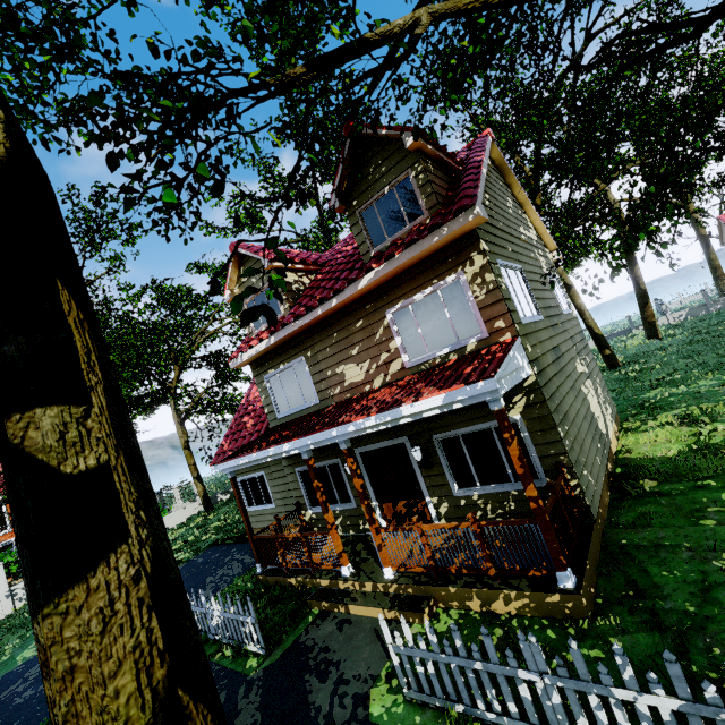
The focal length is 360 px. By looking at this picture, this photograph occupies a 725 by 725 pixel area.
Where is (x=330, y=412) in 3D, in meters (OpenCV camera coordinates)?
(-0.78, 1.21, 8.73)

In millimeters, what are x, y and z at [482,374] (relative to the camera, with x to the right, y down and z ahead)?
(1780, 177, 5398)

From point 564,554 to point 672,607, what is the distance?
1.23 meters

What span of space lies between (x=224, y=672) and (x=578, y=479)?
24.3ft

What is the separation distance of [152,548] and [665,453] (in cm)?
1101

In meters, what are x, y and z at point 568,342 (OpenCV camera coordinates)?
(5.71, -0.55, 10.07)

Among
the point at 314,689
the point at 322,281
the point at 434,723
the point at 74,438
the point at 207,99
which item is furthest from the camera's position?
the point at 322,281

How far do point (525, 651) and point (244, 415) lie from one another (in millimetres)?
13905

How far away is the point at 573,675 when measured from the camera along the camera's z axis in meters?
4.20

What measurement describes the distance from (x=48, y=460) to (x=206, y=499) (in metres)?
24.3

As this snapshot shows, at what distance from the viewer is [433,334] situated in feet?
25.5

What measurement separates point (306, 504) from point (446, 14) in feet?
36.4

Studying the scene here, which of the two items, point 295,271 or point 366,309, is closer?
point 366,309

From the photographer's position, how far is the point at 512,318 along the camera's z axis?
673 cm

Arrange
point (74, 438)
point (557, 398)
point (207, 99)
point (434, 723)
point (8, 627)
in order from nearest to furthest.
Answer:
point (74, 438) → point (207, 99) → point (434, 723) → point (557, 398) → point (8, 627)

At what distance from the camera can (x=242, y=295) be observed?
1786mm

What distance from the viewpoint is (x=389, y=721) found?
4.56m

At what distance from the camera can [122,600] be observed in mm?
1951

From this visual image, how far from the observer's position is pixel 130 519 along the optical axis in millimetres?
2135

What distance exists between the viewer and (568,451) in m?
6.52

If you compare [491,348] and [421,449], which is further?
[421,449]

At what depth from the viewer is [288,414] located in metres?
10.9

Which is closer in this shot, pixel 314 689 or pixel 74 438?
pixel 74 438
